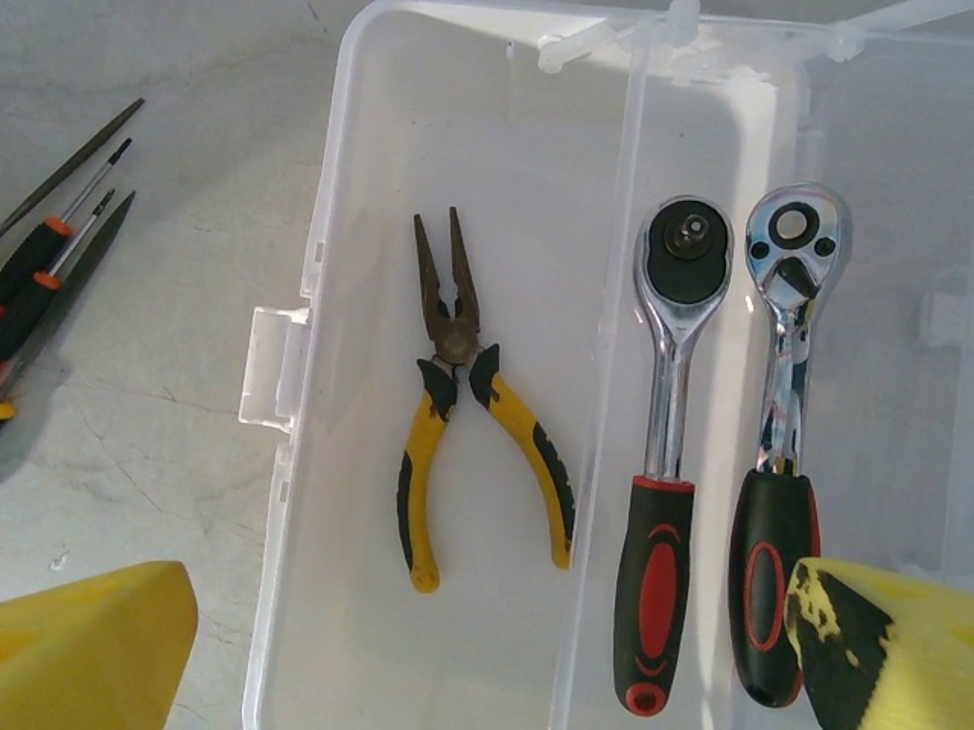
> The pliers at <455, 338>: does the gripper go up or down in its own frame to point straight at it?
Down
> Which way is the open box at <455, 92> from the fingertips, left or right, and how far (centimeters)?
Left by 1.4cm
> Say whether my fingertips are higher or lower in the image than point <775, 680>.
Higher
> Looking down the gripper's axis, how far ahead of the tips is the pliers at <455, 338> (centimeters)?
16.6cm
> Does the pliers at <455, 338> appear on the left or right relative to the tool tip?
Left
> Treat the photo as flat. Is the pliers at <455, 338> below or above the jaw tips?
Above
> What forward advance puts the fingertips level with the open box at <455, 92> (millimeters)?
230mm
